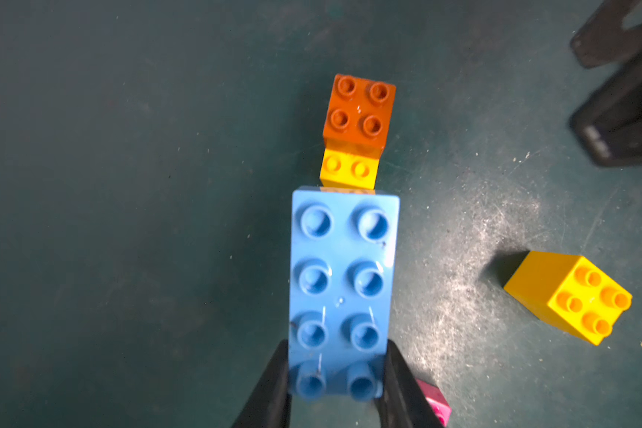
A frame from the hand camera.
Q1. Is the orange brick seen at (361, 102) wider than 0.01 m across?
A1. Yes

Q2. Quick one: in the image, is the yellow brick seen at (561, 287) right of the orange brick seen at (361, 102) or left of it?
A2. Right

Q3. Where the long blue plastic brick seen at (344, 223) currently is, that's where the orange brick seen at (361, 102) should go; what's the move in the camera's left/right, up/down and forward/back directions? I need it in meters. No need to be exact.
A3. Left by 0.01 m; down by 0.05 m; back by 0.04 m

